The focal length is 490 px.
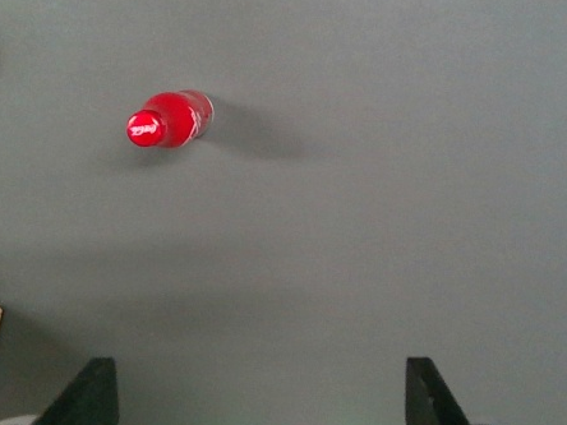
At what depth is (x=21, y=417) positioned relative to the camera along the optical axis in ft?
2.202

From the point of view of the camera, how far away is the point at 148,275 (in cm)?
61.5

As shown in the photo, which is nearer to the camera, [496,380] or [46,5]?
[46,5]

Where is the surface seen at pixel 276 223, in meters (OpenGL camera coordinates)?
(-0.008, -0.014, -0.597)

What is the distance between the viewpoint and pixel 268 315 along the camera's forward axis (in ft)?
2.067

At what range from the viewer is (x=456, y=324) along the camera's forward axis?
0.634 metres

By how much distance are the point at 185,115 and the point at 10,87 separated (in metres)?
0.255

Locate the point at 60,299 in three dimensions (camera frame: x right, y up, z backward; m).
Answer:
(-0.281, -0.110, -0.625)

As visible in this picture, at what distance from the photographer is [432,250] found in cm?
60.7

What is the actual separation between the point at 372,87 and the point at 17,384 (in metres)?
0.596

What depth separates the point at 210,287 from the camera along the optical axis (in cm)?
61.9

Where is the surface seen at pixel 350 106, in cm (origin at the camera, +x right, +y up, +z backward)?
(7.7, 12.1, -55.9)

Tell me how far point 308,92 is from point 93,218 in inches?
11.72

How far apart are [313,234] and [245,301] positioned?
0.123m

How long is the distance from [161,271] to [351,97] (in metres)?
0.312

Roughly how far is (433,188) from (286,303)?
230 mm

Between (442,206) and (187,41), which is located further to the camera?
(442,206)

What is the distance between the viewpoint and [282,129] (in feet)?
1.858

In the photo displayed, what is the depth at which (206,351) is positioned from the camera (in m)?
0.644

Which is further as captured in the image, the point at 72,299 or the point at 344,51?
the point at 72,299

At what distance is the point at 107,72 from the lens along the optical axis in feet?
1.800
